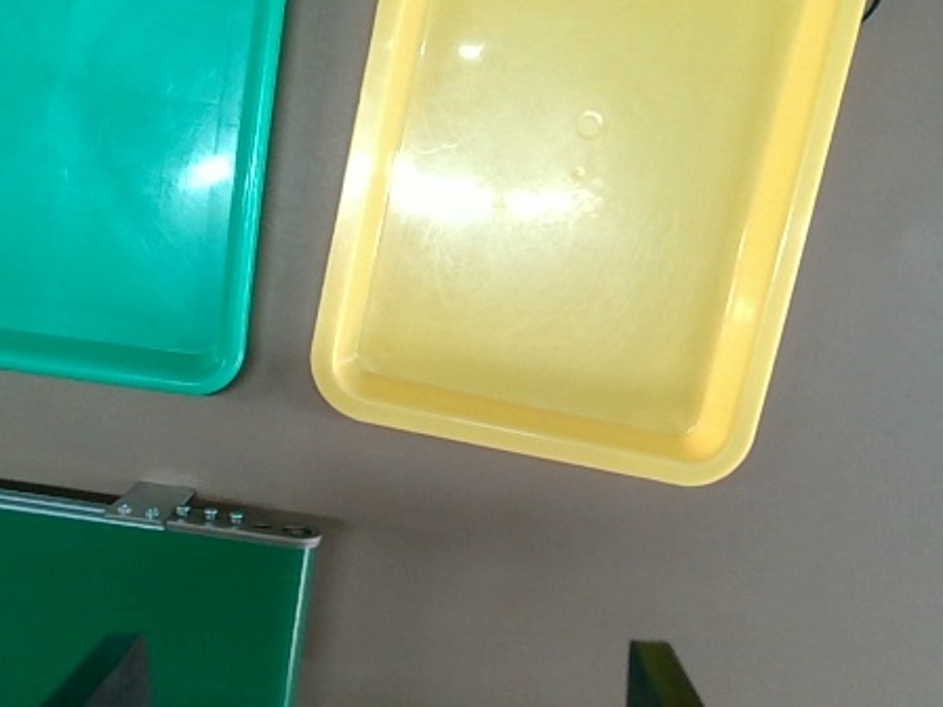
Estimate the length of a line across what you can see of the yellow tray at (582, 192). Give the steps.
Real size ≈ 26.2 cm
Opposite edges: (359, 112), (813, 203)
Size in the image = √((813 − 359)² + (203 − 112)²) = 463 px
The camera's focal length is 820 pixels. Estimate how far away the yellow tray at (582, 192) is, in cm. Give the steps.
Depth = focal length × real size ÷ size in the image = 820 × 26.2 ÷ 463 = 46.4 cm
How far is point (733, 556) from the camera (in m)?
0.518
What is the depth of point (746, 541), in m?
0.517
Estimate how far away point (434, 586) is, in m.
0.514
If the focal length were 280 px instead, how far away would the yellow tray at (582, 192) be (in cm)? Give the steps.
Depth = focal length × real size ÷ size in the image = 280 × 26.2 ÷ 463 = 15.8 cm
